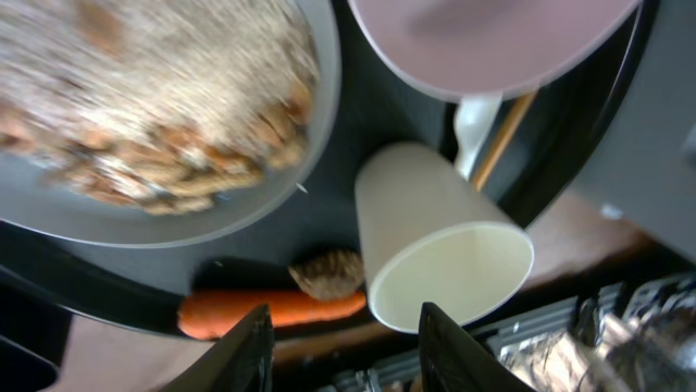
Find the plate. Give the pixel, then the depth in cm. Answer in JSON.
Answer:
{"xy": [163, 222], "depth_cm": 19.7}

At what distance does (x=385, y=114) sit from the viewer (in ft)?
0.64

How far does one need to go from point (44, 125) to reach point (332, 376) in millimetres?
307

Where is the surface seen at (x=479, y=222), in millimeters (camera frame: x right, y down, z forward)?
(51, 10, 138)

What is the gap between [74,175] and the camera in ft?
0.56

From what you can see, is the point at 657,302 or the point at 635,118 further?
the point at 657,302

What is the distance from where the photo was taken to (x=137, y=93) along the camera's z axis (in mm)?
143

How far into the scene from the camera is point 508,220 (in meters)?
0.15

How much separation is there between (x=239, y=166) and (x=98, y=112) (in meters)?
0.07

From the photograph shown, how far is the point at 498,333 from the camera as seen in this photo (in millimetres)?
353

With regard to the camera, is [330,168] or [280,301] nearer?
[330,168]

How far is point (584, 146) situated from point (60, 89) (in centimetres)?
27.2

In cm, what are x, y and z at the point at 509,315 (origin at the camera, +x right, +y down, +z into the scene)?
(15.7, 11.6, 34.5)

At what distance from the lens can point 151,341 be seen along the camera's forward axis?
28.5 centimetres

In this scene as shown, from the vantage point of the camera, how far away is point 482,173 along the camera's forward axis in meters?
0.22

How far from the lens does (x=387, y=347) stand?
13.78 inches

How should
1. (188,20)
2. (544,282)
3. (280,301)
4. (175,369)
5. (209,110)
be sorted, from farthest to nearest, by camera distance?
(544,282) > (175,369) > (280,301) > (209,110) > (188,20)

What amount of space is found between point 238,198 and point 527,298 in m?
0.30
